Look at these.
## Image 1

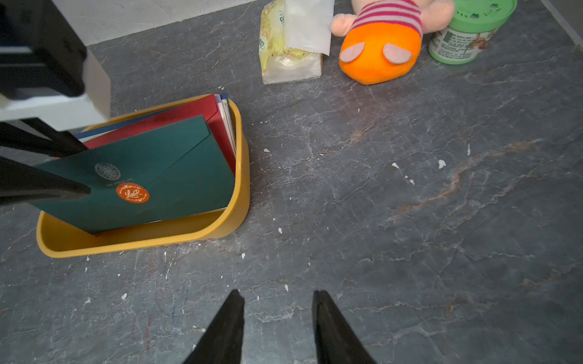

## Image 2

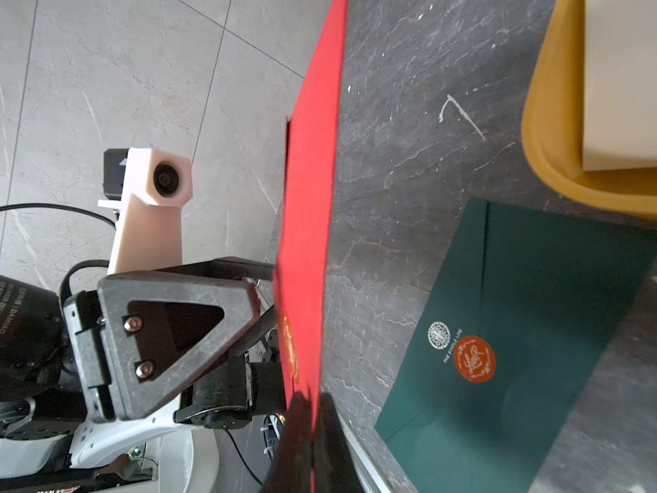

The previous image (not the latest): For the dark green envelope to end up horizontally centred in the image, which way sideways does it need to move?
Right.
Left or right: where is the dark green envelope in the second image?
Right.
